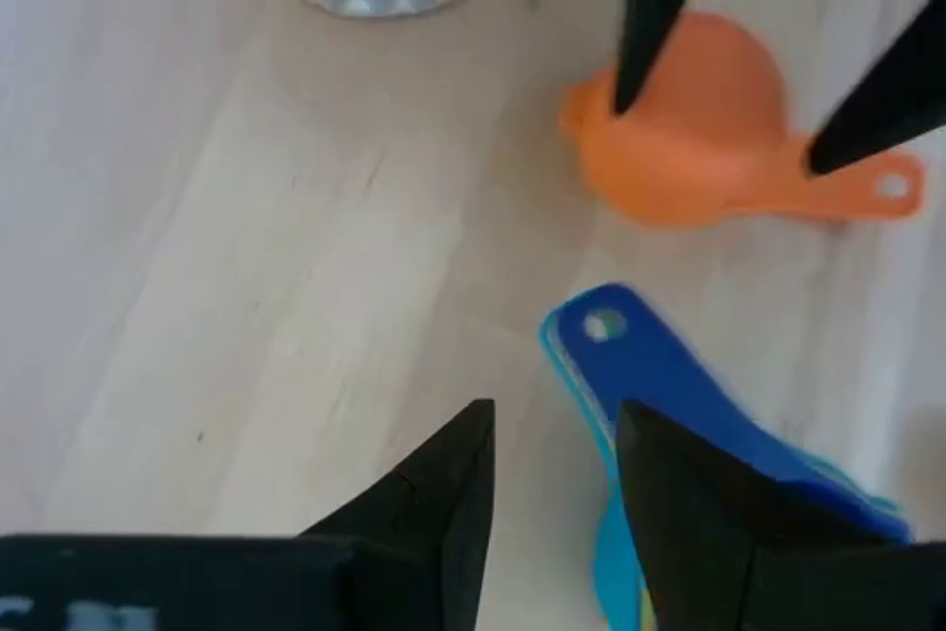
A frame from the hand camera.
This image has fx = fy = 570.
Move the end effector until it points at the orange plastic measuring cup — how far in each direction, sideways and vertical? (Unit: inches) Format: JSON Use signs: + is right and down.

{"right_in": 2.1, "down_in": -1.6}

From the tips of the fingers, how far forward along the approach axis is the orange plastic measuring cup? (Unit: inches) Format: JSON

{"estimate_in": 3.8}

